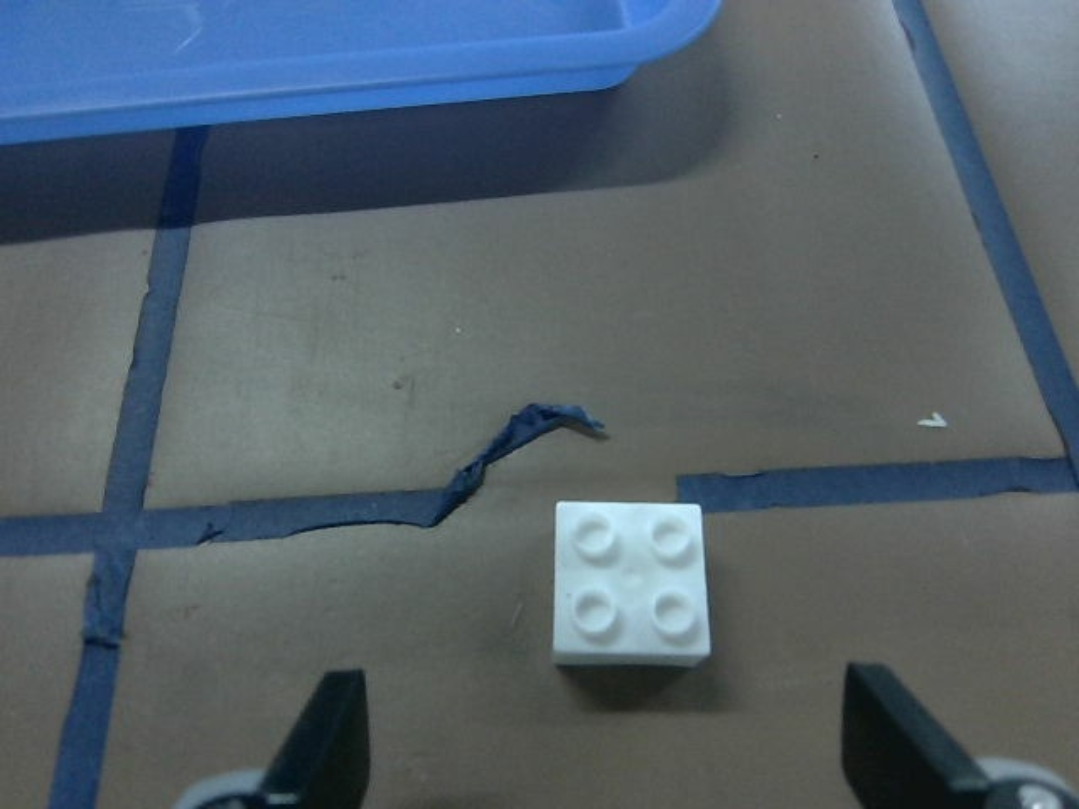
Operator: How wide is the block, for grasping purposes? Roughly is fine.
Robot: 3 centimeters
Operator: Figure out whether the block or the rectangular blue plastic tray is nearer the camera.
Robot: The block
Operator: How far is the block at pixel (631, 589) from the rectangular blue plastic tray at pixel (456, 51)? Roughly is fine.
Robot: 15 centimeters
